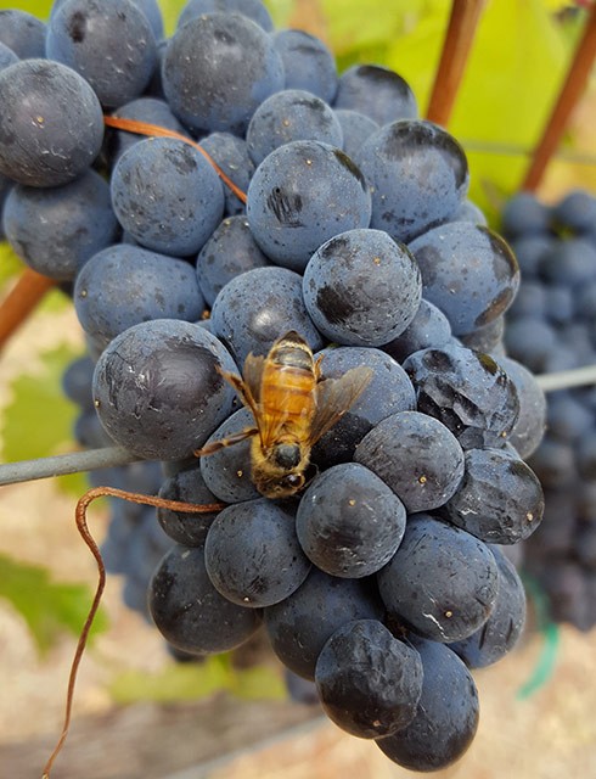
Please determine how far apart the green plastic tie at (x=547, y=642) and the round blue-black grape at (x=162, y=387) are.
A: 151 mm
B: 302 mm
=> A
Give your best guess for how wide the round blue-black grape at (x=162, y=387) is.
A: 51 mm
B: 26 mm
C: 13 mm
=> C
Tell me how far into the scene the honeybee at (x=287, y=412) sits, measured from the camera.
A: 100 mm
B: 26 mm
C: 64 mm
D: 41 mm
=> A
